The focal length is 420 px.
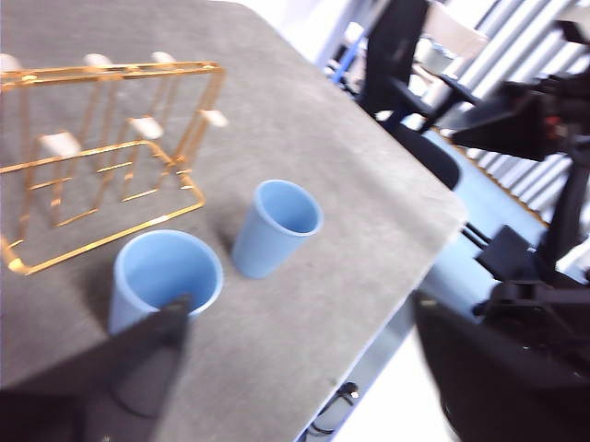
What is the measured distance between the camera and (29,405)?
65mm

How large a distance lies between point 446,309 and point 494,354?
0.025 meters

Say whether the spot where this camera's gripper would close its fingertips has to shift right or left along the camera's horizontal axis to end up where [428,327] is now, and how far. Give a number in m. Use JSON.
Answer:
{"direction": "right", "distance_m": 0.036}

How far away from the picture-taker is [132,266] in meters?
0.358

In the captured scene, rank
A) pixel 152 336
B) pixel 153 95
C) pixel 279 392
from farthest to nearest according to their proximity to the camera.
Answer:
pixel 153 95, pixel 279 392, pixel 152 336

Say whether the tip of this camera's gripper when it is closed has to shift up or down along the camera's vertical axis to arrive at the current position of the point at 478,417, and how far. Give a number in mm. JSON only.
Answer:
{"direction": "down", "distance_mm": 17}

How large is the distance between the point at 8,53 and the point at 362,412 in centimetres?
64.2

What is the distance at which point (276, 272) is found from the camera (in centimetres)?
53.8

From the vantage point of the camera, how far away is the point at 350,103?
100.3 cm

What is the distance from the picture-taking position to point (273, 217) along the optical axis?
1.619 ft

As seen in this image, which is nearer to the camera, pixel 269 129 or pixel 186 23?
pixel 269 129

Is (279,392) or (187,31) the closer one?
(279,392)

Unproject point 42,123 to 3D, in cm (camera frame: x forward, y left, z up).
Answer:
(51.1, 31.4, 11.9)

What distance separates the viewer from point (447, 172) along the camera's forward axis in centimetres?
184.4

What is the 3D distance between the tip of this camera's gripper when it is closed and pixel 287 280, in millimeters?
410

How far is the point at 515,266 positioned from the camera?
160.0 cm

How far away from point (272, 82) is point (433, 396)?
2.160 ft

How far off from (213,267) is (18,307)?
0.174 meters

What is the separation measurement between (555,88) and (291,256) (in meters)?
0.352

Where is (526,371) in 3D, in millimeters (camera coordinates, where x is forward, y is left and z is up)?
(83, -44, -30)

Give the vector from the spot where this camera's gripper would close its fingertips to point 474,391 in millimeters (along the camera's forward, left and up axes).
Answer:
(-36, -40, -12)

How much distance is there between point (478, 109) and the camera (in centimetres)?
38.9

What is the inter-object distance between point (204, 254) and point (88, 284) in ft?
0.433

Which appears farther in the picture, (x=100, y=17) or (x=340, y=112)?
(x=340, y=112)

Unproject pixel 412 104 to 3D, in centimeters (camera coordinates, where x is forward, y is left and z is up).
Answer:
(144.8, -38.2, 40.5)

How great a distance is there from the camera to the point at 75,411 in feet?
0.248

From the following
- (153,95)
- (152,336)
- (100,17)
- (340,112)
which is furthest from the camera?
(340,112)
